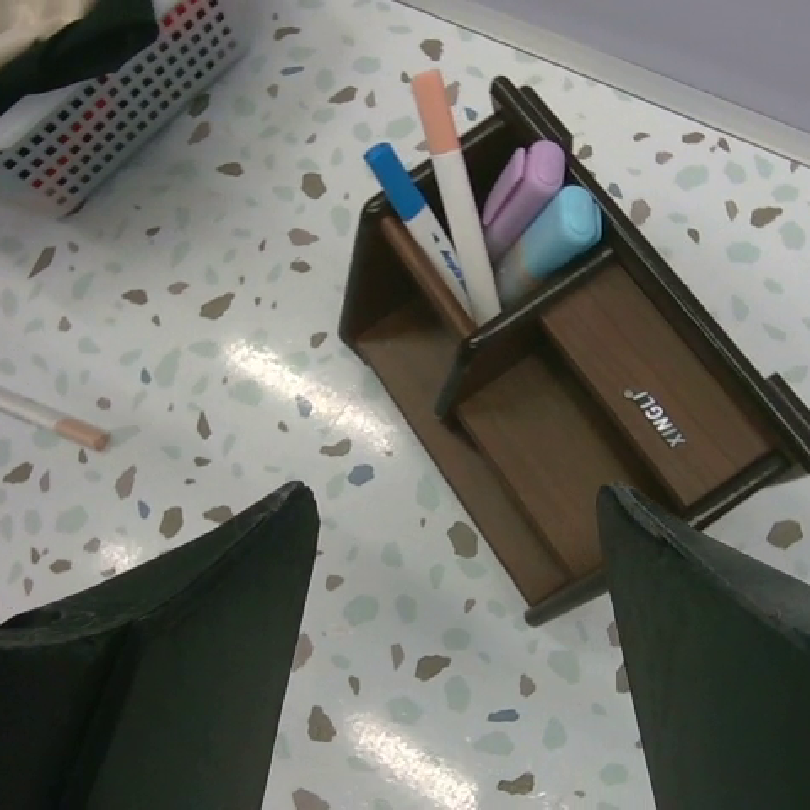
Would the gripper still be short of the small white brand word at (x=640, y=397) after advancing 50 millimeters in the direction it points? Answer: Yep.
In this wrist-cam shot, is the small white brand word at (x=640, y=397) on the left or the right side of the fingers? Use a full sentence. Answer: With respect to the fingers, the small white brand word at (x=640, y=397) is located on the right.
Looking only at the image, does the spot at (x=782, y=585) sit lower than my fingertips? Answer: Yep.
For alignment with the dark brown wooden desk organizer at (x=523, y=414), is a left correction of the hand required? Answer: Nope.
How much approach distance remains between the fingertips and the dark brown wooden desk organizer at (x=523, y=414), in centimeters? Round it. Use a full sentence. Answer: The along-axis distance from the fingertips to the dark brown wooden desk organizer at (x=523, y=414) works out to 11 centimeters.
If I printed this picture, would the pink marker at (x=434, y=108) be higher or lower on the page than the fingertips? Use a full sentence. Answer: In the picture, the pink marker at (x=434, y=108) appears higher than the fingertips.
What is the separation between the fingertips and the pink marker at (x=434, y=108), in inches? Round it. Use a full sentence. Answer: The straight-line distance between the gripper tips and the pink marker at (x=434, y=108) is 7 inches.
